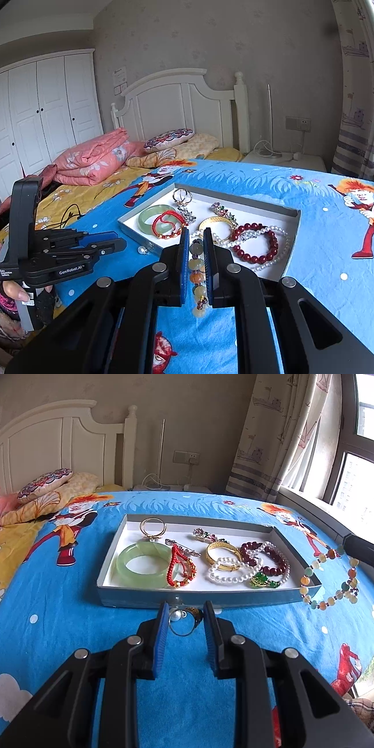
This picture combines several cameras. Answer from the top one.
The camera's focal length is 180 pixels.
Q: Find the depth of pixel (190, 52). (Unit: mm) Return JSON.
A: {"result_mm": 1119}
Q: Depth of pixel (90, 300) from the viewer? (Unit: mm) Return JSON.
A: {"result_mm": 55}
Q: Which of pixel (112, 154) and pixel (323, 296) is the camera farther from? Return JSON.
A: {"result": "pixel (112, 154)"}
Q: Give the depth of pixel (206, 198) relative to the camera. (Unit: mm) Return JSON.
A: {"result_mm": 384}
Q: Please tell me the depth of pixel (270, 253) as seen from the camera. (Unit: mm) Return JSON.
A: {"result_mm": 220}
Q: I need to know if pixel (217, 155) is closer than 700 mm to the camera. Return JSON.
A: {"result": false}
